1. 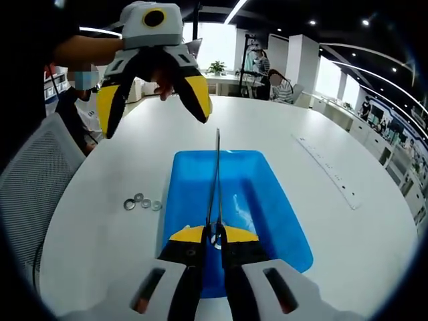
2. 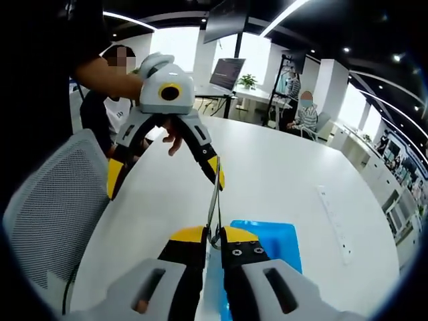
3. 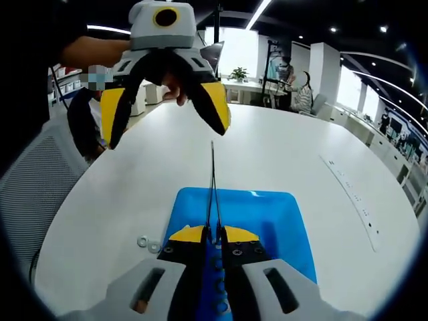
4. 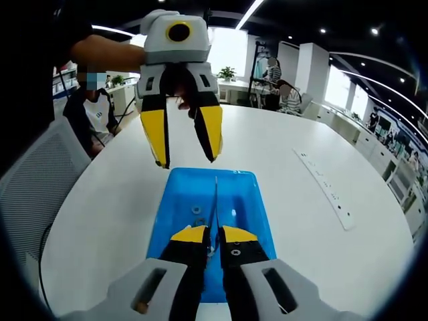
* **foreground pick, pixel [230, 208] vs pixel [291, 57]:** pixel [230, 208]
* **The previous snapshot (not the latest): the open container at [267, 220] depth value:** 15.4 centimetres
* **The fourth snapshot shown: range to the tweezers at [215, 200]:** 22.0 centimetres
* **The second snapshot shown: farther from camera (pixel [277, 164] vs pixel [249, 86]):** pixel [249, 86]
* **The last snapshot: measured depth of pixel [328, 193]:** 24.5 centimetres
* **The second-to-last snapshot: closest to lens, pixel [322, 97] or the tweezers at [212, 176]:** the tweezers at [212, 176]
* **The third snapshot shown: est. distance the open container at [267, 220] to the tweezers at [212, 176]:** 11.4 centimetres
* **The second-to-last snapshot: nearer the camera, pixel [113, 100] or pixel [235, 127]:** pixel [113, 100]
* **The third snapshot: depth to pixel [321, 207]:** 17.6 centimetres
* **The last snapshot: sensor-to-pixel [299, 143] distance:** 43.5 centimetres
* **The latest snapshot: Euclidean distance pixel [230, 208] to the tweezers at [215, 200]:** 2.7 centimetres
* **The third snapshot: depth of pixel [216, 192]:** 14.0 centimetres
